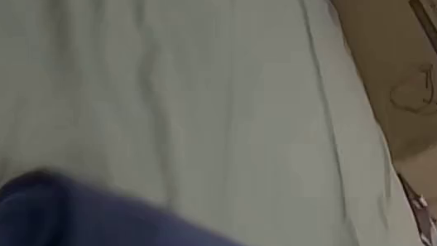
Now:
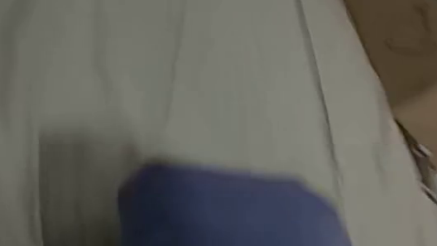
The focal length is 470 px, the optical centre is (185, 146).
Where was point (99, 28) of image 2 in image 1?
[172, 95]
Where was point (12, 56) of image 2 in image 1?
[117, 118]
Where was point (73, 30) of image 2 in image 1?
[155, 96]
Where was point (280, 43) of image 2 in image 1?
[302, 104]
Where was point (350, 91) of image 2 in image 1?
[358, 146]
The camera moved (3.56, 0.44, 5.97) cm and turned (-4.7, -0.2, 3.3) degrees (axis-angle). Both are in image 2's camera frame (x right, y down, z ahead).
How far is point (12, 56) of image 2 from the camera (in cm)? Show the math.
In image 1: (117, 118)
Lens distortion: too large to triangulate
Estimated depth ≈ 18.6 cm
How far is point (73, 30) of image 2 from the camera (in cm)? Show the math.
In image 1: (155, 96)
Lens distortion: too large to triangulate
Estimated depth ≈ 22.4 cm
